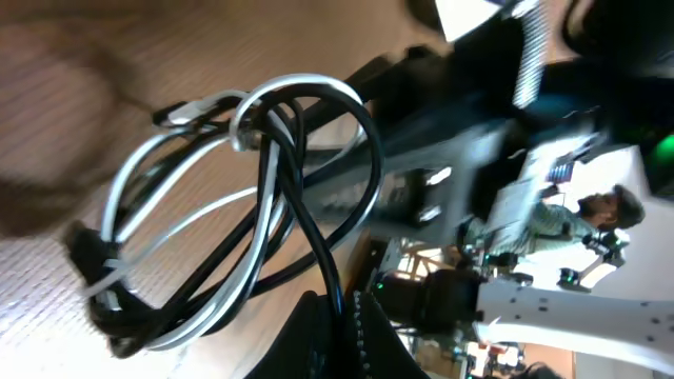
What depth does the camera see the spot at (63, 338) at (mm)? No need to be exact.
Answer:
175 mm
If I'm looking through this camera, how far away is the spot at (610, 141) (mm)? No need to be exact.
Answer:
171 mm
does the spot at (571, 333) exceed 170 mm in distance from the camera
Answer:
Yes
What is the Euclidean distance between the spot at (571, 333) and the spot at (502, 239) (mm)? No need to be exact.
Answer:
284 mm
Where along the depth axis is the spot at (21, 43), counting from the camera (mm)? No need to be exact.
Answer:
154 mm
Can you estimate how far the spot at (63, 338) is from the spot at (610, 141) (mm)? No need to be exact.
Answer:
297 mm
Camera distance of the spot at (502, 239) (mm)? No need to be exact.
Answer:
150 mm
